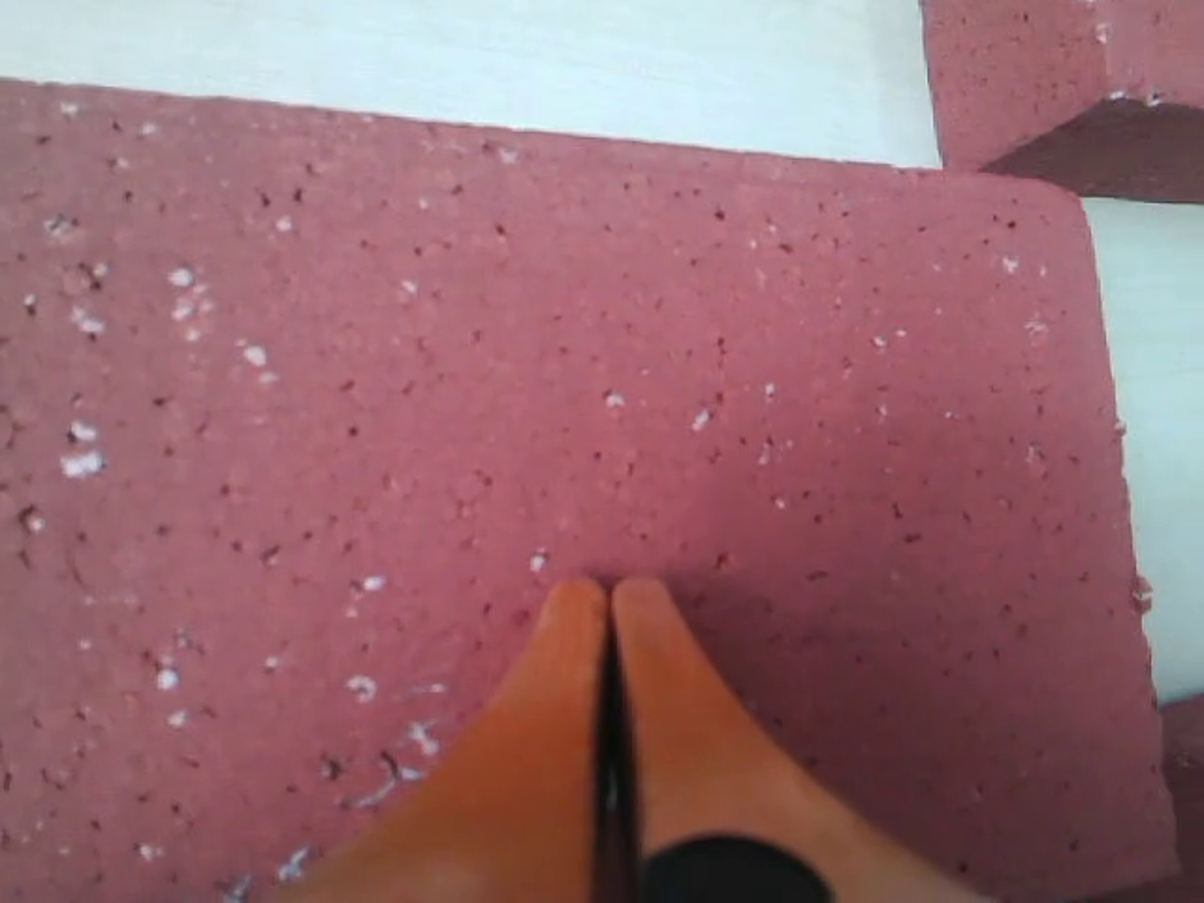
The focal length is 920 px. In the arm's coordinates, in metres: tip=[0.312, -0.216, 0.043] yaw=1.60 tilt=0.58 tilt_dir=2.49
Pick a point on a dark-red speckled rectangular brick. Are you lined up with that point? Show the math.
Dark-red speckled rectangular brick: at (358, 377)
Spot straight below the gripper: (609, 655)
Gap right in the image ≈ -0.032 m
Gap up in the image ≈ 0.035 m
Image right, in the arm's axes = (cos(yaw), sin(yaw)) = (cos(1.60), sin(1.60)) = (-0.029, 1.000)
Image up, in the arm's axes = (-sin(yaw), cos(yaw)) = (-1.000, -0.029)
Move = gap right * image right + gap up * image up = -0.032 * (-0.029, 1.000) + 0.035 * (-1.000, -0.029) = (-0.034, -0.033) m
New position = tip + move = (0.312, -0.216) + (-0.034, -0.033) = (0.278, -0.249) m
Length of the move = sqrt((-0.034)^2 + (-0.033)^2) = 0.047 m
Lined up (within 0.02 m)? 0.047 >= 0.02, so no
